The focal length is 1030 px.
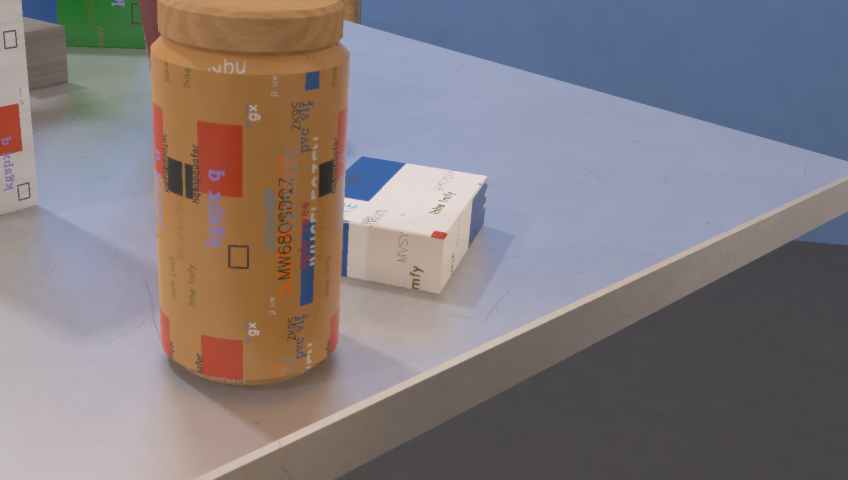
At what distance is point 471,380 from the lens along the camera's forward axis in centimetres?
43.6

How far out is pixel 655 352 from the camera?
2381 mm

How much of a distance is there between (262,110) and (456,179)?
206 mm

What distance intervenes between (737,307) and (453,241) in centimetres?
228.9

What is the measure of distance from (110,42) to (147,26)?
0.812ft

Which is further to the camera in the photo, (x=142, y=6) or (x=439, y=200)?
(x=142, y=6)

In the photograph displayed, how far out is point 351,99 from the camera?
0.773 m

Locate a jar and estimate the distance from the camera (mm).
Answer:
(249,184), 356 mm

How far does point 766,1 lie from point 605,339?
1102mm

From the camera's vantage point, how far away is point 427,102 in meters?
0.780

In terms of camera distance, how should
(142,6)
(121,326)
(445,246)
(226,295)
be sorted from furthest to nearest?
(142,6) > (445,246) > (121,326) > (226,295)

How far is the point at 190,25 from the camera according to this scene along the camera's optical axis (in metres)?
0.341

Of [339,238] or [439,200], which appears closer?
[339,238]

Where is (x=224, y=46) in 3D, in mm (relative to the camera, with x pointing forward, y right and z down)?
(340, -66, -64)

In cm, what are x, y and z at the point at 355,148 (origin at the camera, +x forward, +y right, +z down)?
(66.7, -4.4, -5.9)

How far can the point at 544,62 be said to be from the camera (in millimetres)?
2945

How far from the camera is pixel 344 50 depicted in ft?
1.224

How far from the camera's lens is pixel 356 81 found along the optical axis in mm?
822
